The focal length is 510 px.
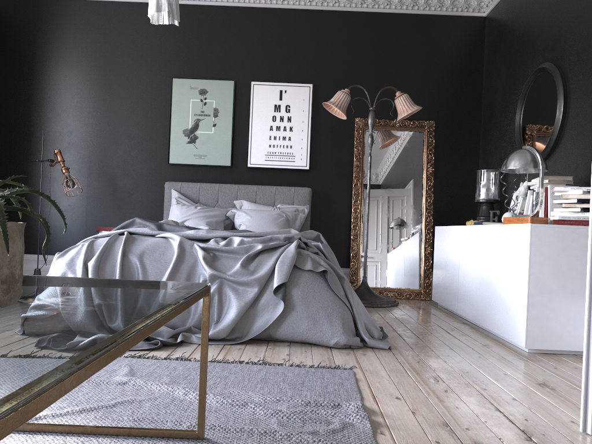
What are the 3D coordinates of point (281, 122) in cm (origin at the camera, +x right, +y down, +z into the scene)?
(-18, -136, 633)

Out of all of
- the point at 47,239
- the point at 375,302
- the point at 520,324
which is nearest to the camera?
the point at 47,239

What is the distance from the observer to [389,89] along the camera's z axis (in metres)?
6.37

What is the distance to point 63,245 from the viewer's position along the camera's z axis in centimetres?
639

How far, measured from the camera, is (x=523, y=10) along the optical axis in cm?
526

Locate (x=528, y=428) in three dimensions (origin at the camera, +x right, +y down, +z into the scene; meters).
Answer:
(0.95, 0.81, 2.10)

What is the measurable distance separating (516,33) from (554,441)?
15.4ft

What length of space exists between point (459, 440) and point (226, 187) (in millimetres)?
4720

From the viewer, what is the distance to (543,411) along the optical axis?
2.32 meters

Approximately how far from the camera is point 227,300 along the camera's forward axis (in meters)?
3.50

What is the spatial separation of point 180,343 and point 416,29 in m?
4.98

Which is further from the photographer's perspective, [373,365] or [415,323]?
[415,323]

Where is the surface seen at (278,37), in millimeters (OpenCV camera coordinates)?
(-219, -2423, 6371)

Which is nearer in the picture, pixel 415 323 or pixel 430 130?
pixel 415 323

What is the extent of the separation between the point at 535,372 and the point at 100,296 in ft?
8.49

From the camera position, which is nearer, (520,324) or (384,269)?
(520,324)

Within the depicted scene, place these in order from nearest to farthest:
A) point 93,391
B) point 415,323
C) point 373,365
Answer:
point 93,391
point 373,365
point 415,323

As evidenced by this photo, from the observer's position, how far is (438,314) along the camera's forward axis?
16.7ft

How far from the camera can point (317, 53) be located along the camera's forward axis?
637 cm

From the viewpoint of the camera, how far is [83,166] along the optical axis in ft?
21.0

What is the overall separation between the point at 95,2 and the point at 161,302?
6.27 meters

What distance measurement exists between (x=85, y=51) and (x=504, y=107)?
505 centimetres

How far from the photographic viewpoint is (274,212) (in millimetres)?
5757
